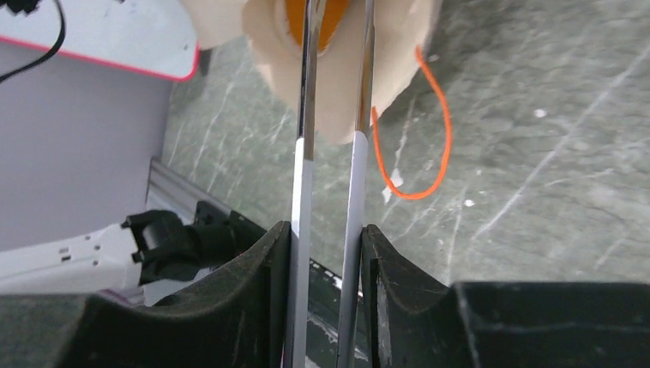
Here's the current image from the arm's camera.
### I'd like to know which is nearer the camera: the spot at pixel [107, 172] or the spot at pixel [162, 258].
Out of the spot at pixel [107, 172] and the spot at pixel [162, 258], closest to the camera is the spot at pixel [162, 258].

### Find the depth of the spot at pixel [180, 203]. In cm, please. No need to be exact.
The spot at pixel [180, 203] is at a depth of 68 centimetres.

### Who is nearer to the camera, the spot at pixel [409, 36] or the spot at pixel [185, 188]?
Between the spot at pixel [409, 36] and the spot at pixel [185, 188], the lens is nearest to the spot at pixel [409, 36].

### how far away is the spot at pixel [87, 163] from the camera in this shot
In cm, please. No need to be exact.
Seen from the camera, the spot at pixel [87, 163] lies at a depth of 68 centimetres.

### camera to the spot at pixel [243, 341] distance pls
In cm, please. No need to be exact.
The spot at pixel [243, 341] lies at roughly 7 centimetres from the camera.

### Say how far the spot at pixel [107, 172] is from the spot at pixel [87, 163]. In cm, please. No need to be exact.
Going straight from the spot at pixel [107, 172] to the spot at pixel [87, 163] covers 4 centimetres.

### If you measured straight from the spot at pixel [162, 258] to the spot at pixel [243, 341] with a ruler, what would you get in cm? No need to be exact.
A straight line from the spot at pixel [162, 258] to the spot at pixel [243, 341] would be 41 centimetres long.

